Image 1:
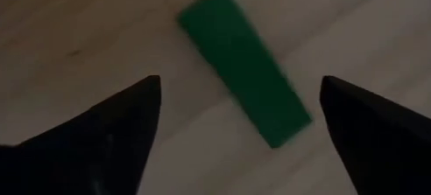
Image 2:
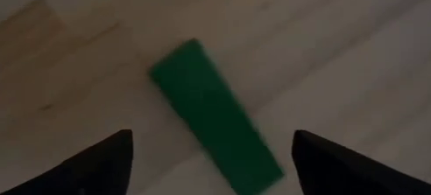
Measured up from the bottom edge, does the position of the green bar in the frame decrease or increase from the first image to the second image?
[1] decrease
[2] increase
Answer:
1
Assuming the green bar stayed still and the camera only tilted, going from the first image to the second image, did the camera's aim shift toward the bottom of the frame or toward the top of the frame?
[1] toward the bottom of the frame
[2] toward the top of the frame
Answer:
2
